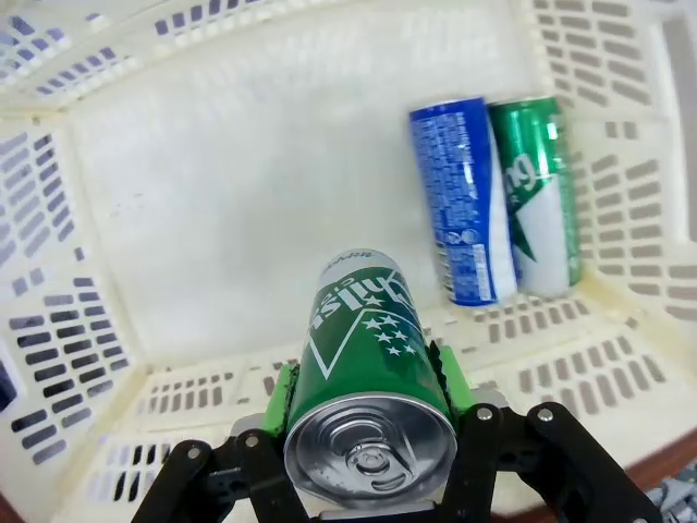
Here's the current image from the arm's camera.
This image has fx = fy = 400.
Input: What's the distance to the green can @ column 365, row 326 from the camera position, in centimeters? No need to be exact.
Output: 13cm.
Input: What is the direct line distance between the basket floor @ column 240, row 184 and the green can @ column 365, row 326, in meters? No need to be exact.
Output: 0.18m.
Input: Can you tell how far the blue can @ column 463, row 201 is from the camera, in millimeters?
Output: 226mm.
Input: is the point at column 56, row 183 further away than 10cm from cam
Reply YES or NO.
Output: YES.
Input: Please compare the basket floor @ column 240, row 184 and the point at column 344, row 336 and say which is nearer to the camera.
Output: The point at column 344, row 336.
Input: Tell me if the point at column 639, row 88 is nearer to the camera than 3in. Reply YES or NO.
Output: NO.
